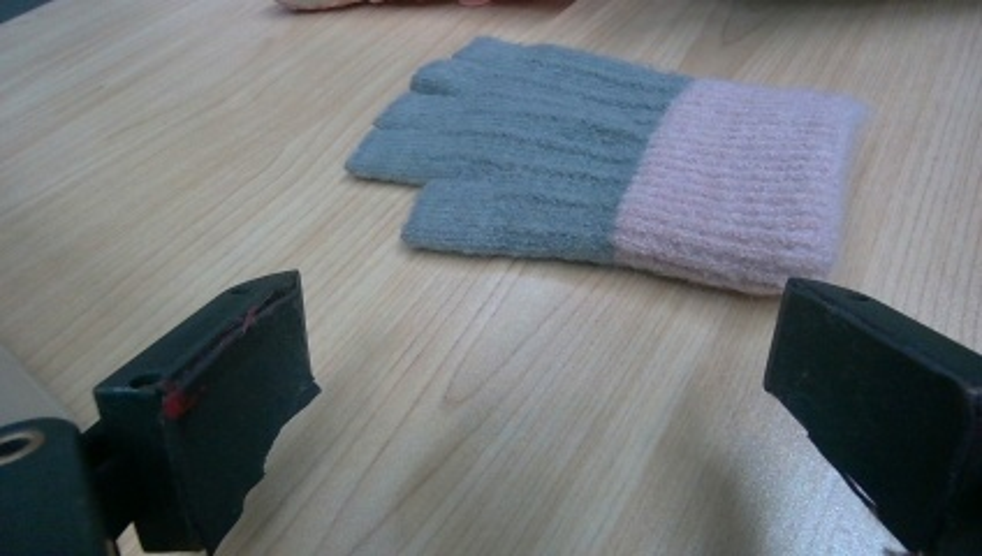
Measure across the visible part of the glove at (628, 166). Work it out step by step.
Physical size ≈ 15.7 cm
Endpoints: (373, 131), (843, 196)
Size in pixels = sqrt((843 - 373)^2 + (196 - 131)^2) = 474 px
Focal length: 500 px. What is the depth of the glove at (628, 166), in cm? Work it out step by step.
Depth = focal length * physical size / size in pixels = 500 * 15.7 / 474 = 16.6 cm
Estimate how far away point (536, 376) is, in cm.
12.8
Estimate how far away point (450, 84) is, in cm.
19.9
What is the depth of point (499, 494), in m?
0.111
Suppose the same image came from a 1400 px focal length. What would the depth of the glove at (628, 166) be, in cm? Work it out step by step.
Depth = focal length * physical size / size in pixels = 1400 * 15.7 / 474 = 46.4 cm
